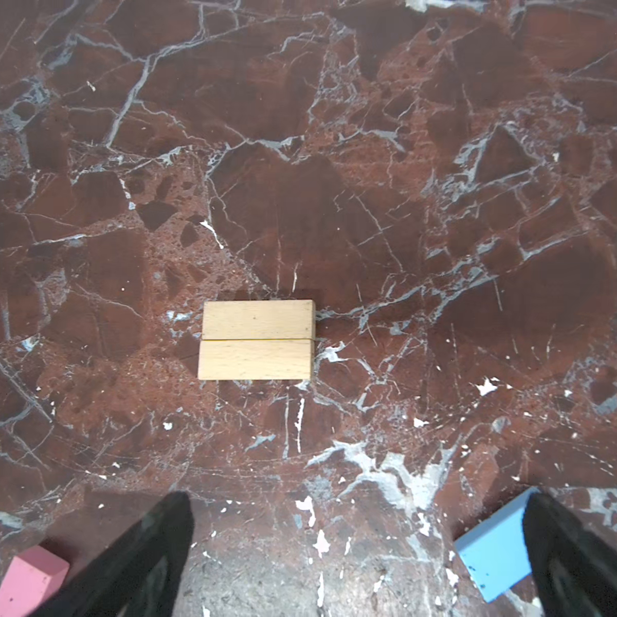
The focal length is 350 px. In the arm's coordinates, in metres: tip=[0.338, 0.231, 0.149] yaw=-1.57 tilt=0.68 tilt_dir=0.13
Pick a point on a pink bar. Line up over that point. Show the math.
Pink bar: at (35, 575)
Going straight down, the gripper lands at: (372, 438)
Offset right in the image ≈ -0.210 m
Offset up in the image ≈ -0.074 m
Image right, in the arm's axes = (cos(yaw), sin(yaw)) = (cos(-1.57), sin(-1.57)) = (0.001, -1.000)
Image up, in the arm's axes = (-sin(yaw), cos(yaw)) = (1.000, 0.001)
Move = offset right × image right + offset up × image up = -0.210 × (0.001, -1.000) + (-0.074) × (1.000, 0.001) = (-0.074, 0.210) m
New position = tip + move = (0.338, 0.231) + (-0.074, 0.210) = (0.264, 0.441) m
Distance to move = √((-0.074)² + 0.210²) = 0.223 m
Lined up already (within 0.02 m)? 0.223 ≥ 0.02, so no
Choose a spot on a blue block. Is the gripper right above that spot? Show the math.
Blue block: at (491, 549)
Going straight down, the gripper lands at: (372, 438)
Offset right in the image ≈ 0.069 m
Offset up in the image ≈ -0.056 m
Image right, in the arm's axes = (cos(yaw), sin(yaw)) = (cos(-1.57), sin(-1.57)) = (0.001, -1.000)
Image up, in the arm's axes = (-sin(yaw), cos(yaw)) = (1.000, 0.001)
Move = offset right × image right + offset up × image up = 0.069 × (0.001, -1.000) + (-0.056) × (1.000, 0.001) = (-0.056, -0.069) m
New position = tip + move = (0.338, 0.231) + (-0.056, -0.069) = (0.282, 0.162) m
Distance to move = √((-0.056)² + (-0.069)²) = 0.089 m
Lined up (within 0.02 m)? 0.089 ≥ 0.02, so no
